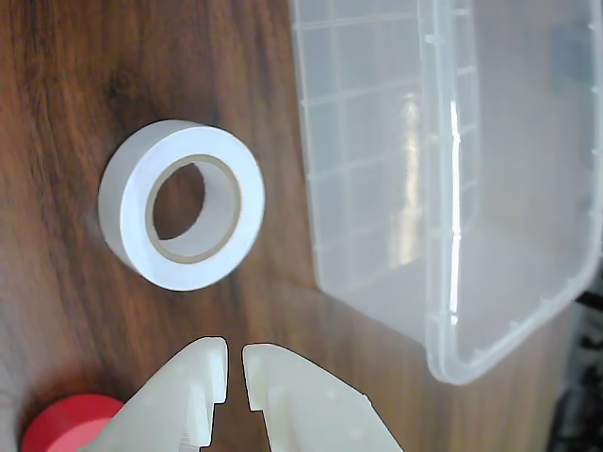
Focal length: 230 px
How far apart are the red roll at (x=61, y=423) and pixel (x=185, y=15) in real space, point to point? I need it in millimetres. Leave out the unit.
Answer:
260
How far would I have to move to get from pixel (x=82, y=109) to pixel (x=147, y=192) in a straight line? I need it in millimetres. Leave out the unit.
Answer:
62
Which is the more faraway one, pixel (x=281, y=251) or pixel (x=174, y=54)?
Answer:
pixel (x=281, y=251)
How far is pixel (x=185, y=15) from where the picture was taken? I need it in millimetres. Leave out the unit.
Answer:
146
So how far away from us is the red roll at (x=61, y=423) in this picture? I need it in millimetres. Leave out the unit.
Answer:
132
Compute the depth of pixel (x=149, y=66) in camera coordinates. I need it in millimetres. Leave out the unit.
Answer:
142
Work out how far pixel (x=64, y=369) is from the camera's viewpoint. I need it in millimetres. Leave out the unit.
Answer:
145
